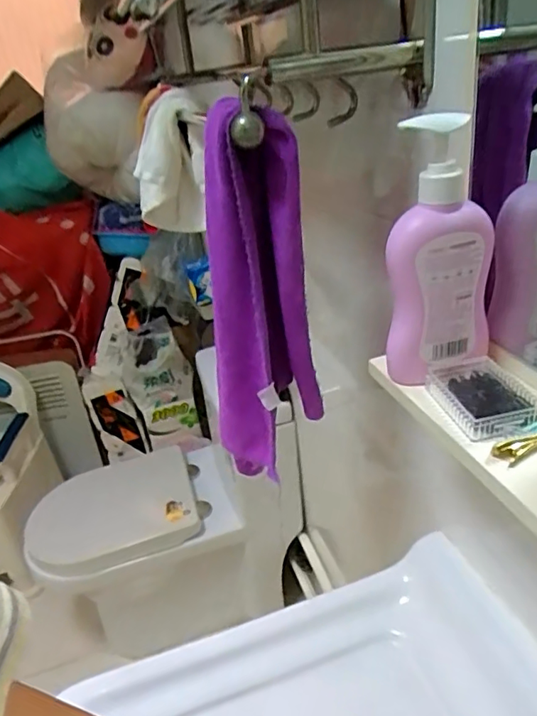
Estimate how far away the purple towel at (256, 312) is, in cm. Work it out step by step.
Edge pixels: (232, 97), (259, 474)
True size ≈ 37.9 cm
Apparent size = √((259 − 232)² + (474 − 97)²) = 378 px
Focal length ≈ 550 px
Depth = focal length × true size ÷ apparent size = 550 × 37.9 ÷ 378 = 55.1 cm
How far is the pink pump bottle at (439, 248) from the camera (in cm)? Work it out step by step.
Edge pixels: (422, 114), (422, 384)
True size ≈ 20.0 cm
Apparent size = 384 − 114 = 270 px
Depth = focal length × true size ÷ apparent size = 550 × 20.0 ÷ 270 = 40.7 cm
